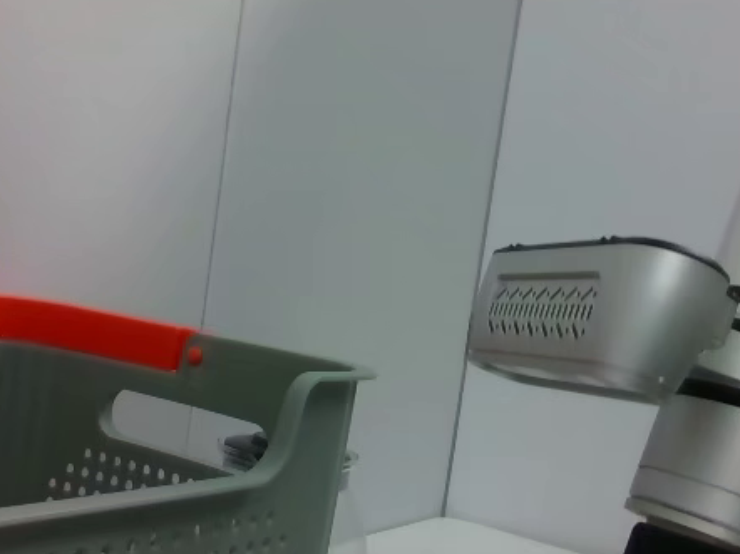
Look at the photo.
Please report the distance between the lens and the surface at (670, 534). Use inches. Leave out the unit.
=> 16
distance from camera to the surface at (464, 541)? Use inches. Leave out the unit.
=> 37
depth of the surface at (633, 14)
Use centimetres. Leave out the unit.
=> 100
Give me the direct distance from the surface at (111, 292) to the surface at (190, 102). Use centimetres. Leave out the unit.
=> 14
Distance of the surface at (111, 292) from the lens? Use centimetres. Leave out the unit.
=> 63
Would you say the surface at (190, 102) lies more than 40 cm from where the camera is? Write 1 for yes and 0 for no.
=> 1
